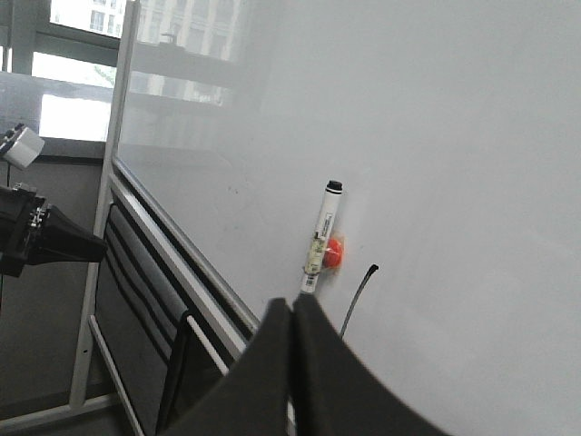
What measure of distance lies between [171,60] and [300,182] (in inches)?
15.14

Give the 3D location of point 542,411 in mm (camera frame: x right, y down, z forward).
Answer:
(156, 127, 282)

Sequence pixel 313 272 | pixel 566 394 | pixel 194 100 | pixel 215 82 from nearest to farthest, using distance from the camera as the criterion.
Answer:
1. pixel 566 394
2. pixel 313 272
3. pixel 215 82
4. pixel 194 100

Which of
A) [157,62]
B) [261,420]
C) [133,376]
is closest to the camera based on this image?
[261,420]

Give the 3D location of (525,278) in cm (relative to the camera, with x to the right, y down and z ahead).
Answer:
(14.9, 4.5, 28.9)

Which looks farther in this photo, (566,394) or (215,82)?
(215,82)

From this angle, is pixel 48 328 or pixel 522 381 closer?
pixel 522 381

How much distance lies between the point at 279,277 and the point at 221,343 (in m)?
0.159

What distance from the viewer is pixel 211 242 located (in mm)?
616

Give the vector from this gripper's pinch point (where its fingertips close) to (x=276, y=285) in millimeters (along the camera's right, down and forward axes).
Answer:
(-21, 55, 383)

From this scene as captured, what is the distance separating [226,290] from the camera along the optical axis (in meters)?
0.570

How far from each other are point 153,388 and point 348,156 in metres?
0.561

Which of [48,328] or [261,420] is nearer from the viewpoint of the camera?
[261,420]

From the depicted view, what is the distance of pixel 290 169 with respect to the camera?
0.481 metres

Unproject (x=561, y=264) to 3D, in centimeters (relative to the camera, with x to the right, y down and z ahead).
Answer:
(16.2, 3.4, 27.2)

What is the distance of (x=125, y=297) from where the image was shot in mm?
857

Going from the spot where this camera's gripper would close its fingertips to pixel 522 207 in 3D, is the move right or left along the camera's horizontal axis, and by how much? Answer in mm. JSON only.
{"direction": "right", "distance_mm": 147}

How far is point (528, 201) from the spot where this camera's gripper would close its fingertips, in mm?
228

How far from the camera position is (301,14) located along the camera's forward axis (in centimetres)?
46.6

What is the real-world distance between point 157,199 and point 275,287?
1.157 feet

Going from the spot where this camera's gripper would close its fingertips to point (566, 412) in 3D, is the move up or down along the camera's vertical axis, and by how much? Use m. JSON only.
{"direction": "down", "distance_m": 0.092}

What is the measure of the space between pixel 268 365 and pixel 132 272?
823 mm

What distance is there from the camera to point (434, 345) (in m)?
0.342

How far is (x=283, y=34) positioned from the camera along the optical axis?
491mm

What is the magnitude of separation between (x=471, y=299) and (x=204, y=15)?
0.526 metres

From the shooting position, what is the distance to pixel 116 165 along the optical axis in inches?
35.59

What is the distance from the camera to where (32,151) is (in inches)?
15.88
